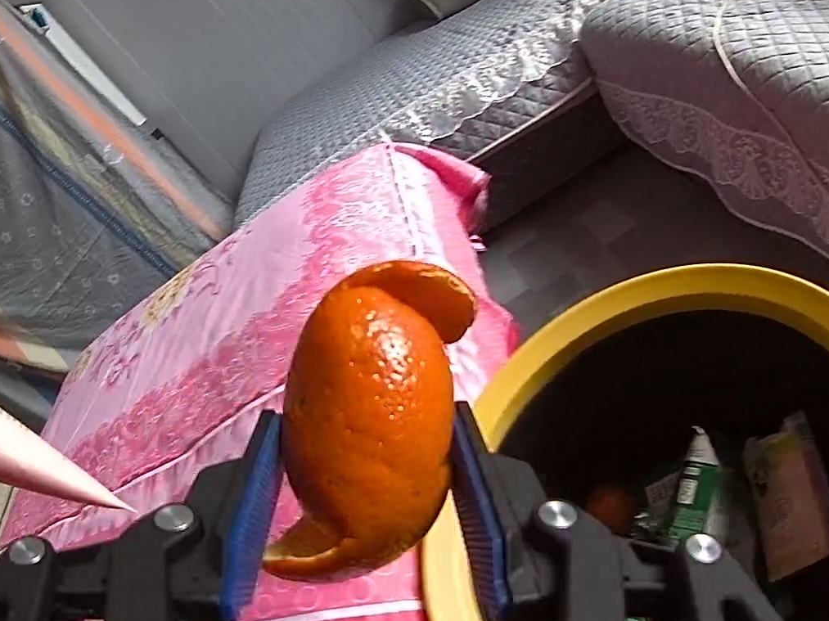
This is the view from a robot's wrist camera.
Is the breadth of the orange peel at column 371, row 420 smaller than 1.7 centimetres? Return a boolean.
false
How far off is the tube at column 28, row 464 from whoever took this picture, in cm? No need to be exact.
approximately 15 centimetres
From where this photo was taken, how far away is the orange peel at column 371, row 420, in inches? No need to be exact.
approximately 4 inches
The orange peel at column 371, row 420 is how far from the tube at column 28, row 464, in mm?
approximately 142 millimetres
